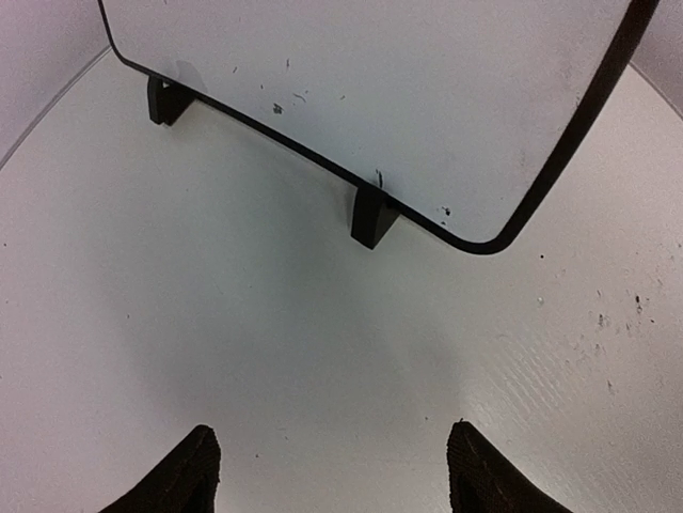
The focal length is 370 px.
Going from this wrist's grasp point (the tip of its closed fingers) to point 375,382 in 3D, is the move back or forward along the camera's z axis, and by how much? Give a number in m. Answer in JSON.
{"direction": "forward", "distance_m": 0.068}

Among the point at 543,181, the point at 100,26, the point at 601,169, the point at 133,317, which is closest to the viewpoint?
the point at 543,181

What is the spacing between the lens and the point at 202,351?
0.180 metres

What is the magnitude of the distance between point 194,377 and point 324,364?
7.1 cm

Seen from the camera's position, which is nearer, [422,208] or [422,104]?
[422,104]

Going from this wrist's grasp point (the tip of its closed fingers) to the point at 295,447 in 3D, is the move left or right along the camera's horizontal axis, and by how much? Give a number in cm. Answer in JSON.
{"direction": "left", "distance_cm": 2.1}

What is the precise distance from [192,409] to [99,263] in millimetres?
114

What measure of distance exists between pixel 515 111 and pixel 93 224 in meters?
0.251

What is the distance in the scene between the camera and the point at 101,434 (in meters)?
0.179

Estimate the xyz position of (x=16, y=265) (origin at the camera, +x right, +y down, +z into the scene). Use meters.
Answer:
(-0.263, 0.006, 0.226)

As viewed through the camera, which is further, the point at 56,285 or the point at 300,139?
the point at 56,285

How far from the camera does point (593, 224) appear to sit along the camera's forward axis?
158 millimetres

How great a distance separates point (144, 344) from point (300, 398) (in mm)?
96

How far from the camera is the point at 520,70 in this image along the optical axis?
0.084m

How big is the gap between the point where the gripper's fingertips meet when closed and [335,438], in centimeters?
7.3

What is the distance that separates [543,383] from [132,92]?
1.087 ft

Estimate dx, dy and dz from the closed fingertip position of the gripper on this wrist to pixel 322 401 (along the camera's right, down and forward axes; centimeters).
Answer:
(-0.7, 1.6, 7.0)

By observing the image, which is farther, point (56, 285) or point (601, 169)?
point (56, 285)

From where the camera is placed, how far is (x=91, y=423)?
0.597 feet

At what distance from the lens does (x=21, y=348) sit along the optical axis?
207 millimetres

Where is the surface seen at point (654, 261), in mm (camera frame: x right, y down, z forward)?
(174, 1, 147)

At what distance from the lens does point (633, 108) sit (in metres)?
0.167

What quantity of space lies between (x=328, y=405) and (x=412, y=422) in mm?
40

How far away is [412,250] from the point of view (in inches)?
6.81

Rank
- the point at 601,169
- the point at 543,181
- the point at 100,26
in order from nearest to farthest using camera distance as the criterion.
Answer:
1. the point at 543,181
2. the point at 601,169
3. the point at 100,26

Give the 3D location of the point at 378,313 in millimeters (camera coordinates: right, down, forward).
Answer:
(21, 26, 169)

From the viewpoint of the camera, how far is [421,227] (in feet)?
0.574
